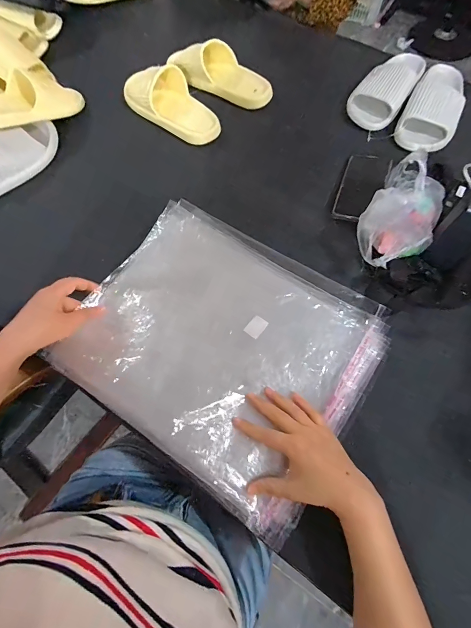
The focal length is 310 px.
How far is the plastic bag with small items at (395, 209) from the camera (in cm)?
49.0
